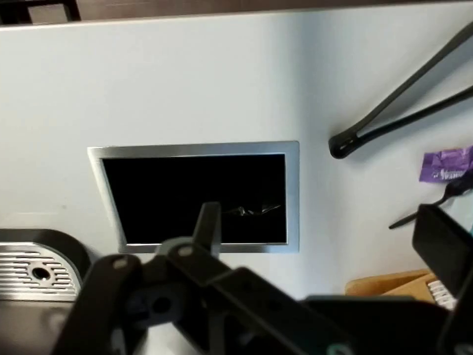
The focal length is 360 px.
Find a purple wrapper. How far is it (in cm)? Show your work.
Pixel: (448, 163)
Edge pixels: (448, 149), (453, 178)
Span in pixels = √((453 − 448)² + (178 − 149)²) = 29 px
Physical span ≈ 3.9 cm
Distance = focal length × physical span / span in pixels = 360 × 3.9 / 29 = 48.4 cm
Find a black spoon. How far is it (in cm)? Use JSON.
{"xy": [472, 178], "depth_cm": 45.8}
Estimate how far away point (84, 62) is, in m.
0.442
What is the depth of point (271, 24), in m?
0.404
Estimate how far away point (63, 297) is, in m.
0.614
